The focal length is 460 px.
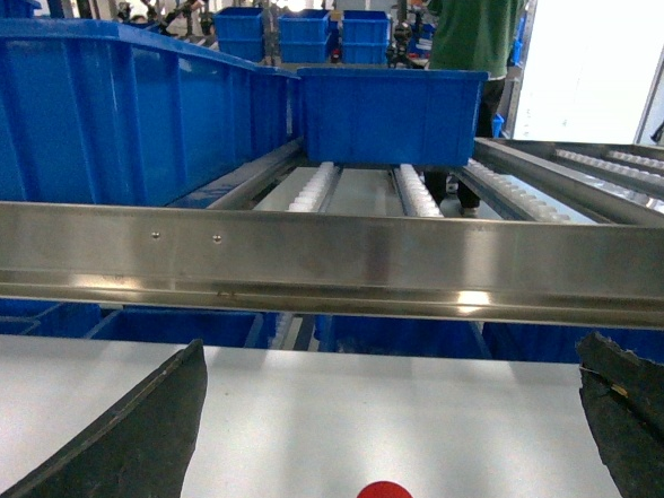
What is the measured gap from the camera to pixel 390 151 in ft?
2.940

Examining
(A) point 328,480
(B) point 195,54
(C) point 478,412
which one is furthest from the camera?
(B) point 195,54

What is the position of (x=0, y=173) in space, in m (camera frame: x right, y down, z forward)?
(-0.303, -0.069, 0.429)

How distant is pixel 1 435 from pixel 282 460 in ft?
0.843

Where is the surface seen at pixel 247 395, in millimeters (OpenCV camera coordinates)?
(-83, 146, 450)

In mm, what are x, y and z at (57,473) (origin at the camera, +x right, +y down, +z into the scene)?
(-38, 32, 64)

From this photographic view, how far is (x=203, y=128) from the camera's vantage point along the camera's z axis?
0.607m

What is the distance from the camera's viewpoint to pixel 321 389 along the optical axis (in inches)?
18.00

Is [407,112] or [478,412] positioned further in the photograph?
[407,112]

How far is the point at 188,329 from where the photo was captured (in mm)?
1081

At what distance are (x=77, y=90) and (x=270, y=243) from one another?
0.676 feet

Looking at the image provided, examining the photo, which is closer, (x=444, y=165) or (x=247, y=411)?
(x=247, y=411)

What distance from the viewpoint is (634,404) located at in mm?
81

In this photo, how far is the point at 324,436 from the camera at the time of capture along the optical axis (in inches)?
15.92

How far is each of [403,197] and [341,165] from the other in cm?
28.9

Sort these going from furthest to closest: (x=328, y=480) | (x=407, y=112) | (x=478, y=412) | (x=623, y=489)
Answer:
1. (x=407, y=112)
2. (x=478, y=412)
3. (x=328, y=480)
4. (x=623, y=489)

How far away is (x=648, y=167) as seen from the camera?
3.498 ft

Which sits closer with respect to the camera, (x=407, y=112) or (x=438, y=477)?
(x=438, y=477)

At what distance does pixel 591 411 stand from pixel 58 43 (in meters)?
0.449

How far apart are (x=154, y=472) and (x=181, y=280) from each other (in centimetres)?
36.9

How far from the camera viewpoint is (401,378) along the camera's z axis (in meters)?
0.470

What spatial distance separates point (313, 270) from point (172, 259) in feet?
0.429

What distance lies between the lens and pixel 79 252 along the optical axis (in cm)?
43.0
